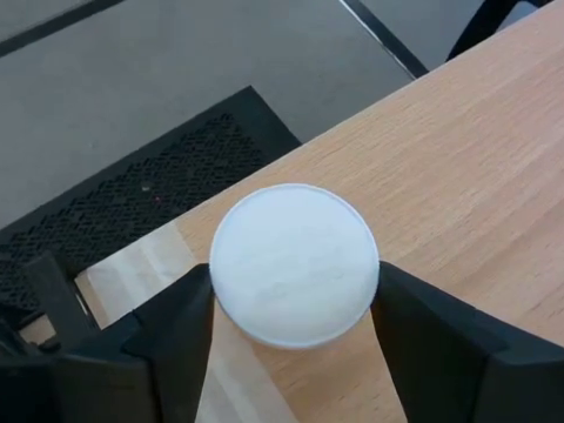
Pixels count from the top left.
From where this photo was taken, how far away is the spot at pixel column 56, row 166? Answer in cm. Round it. Approx. 123 cm
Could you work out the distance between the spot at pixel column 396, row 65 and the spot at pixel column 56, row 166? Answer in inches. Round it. Approx. 51 in
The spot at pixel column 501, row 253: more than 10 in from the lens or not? No
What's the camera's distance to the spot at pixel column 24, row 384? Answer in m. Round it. Approx. 0.03 m
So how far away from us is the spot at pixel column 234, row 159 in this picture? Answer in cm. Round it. Approx. 68 cm
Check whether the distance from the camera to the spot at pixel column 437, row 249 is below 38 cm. Yes
